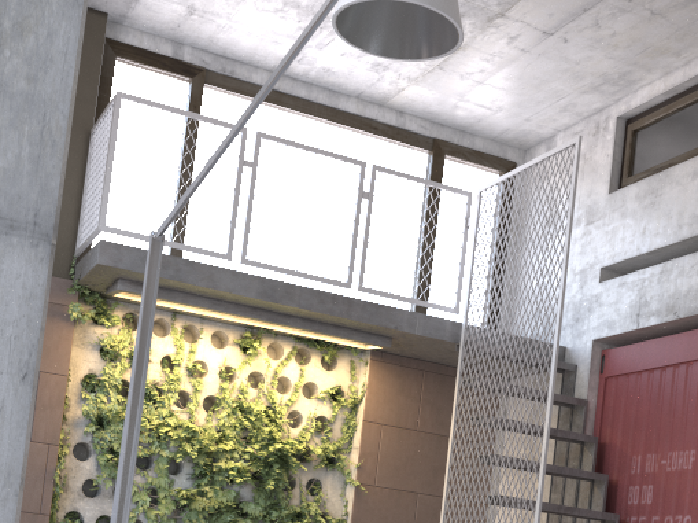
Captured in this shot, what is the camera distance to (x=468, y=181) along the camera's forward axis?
10.6 metres

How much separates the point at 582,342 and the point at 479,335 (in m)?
0.82

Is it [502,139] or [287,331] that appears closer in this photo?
[287,331]

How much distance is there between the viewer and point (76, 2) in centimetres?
187

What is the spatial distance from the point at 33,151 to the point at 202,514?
7.52 meters

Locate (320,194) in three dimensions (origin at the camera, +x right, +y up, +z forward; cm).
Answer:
(-22, 51, 1003)

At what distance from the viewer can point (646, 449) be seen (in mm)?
8376

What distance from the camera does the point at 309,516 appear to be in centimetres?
934

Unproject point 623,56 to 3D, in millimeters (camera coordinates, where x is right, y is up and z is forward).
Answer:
(1952, 1415, 8971)

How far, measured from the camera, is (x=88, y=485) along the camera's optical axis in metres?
8.99

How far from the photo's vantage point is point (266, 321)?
885 cm

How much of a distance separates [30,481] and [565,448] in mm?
3973

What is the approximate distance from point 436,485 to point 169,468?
7.10 feet

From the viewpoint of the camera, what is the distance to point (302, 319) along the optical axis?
8945 mm

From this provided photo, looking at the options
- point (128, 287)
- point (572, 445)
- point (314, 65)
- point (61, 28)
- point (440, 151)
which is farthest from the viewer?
point (440, 151)

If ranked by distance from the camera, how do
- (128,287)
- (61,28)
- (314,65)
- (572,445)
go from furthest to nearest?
(314,65) > (572,445) > (128,287) > (61,28)

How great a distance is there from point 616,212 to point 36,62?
786cm

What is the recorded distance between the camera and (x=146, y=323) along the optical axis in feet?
19.0

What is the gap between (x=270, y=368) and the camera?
9538mm

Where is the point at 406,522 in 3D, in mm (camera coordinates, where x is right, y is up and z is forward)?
(457, -2069, 9525)

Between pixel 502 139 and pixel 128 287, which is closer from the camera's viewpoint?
pixel 128 287

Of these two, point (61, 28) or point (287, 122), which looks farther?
point (287, 122)

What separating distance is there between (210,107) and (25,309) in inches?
322
